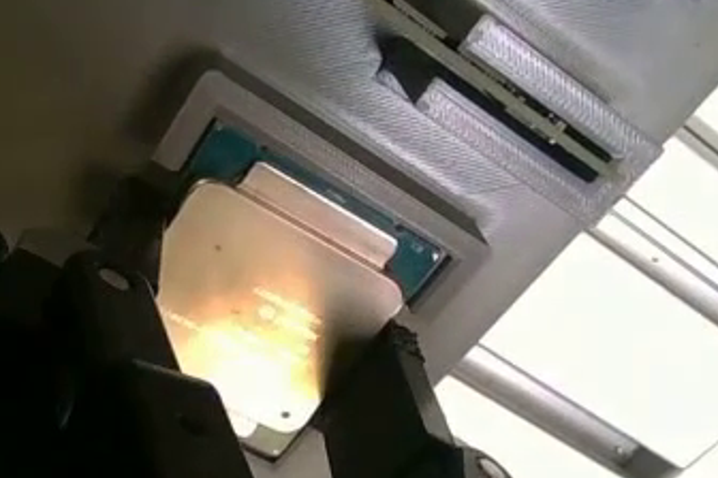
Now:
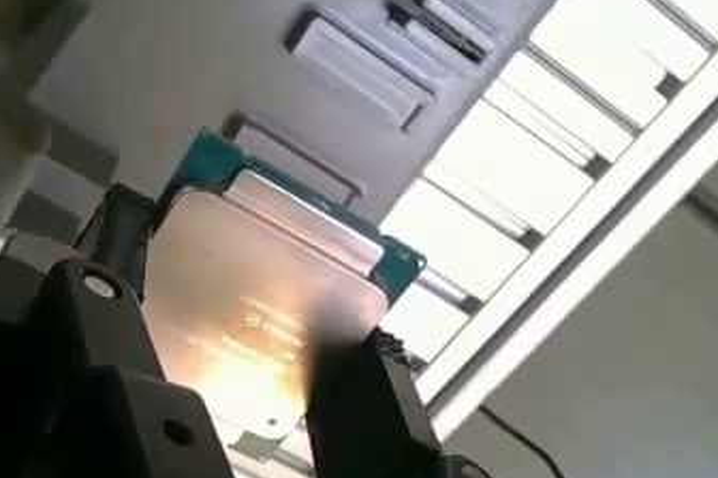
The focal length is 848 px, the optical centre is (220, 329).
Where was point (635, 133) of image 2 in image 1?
out of view
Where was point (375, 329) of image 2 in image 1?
moved
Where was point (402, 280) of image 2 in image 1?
moved
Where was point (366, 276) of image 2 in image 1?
moved
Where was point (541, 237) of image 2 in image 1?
[670, 471]
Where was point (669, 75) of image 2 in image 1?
out of view
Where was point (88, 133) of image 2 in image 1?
out of view
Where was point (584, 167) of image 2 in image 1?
out of view
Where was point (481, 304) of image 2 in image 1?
out of view
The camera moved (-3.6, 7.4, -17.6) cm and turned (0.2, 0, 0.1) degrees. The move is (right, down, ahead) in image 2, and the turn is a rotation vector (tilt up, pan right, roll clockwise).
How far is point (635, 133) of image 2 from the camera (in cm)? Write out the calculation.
In image 1: out of view, so can't triangulate
Estimated depth ≈ 34.8 cm
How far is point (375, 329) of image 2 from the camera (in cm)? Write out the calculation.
In image 1: it moved, so can't triangulate
Estimated depth ≈ 14.8 cm
